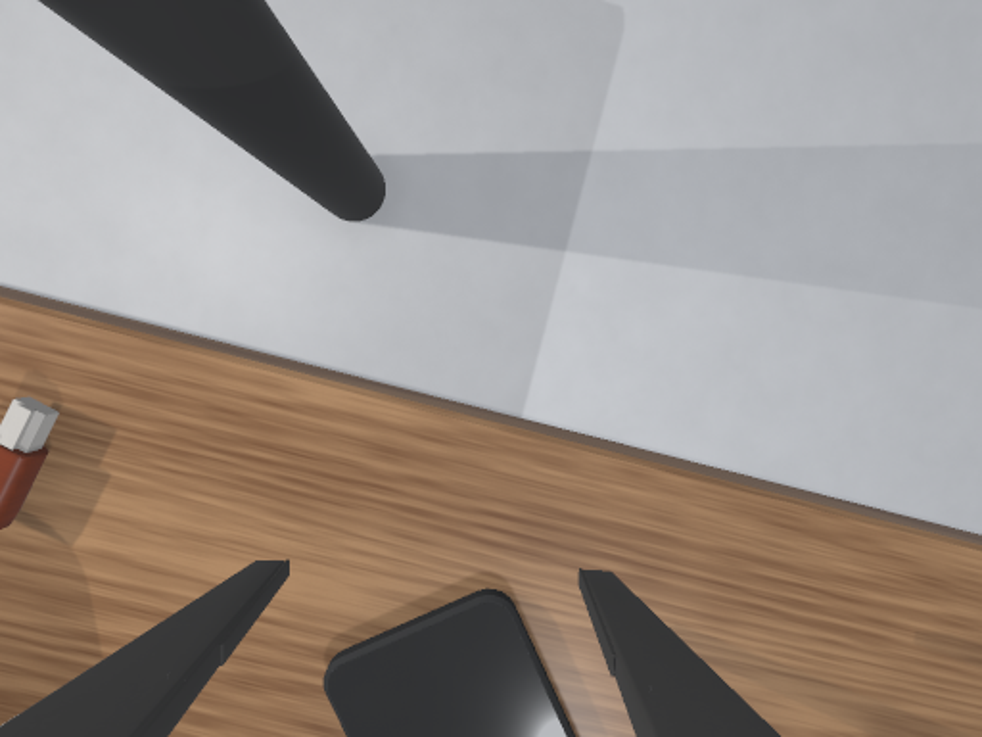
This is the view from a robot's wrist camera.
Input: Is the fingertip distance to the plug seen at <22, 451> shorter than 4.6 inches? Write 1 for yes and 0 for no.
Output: 0
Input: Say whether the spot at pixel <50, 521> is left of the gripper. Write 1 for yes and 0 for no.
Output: 1
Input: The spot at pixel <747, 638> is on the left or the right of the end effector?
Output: Confirmed: right.
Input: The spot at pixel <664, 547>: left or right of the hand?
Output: From what I can see, right.
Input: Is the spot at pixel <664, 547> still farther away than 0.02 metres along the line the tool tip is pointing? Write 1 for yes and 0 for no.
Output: 1
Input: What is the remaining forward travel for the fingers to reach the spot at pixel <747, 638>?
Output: 5.4 centimetres along the approach axis.
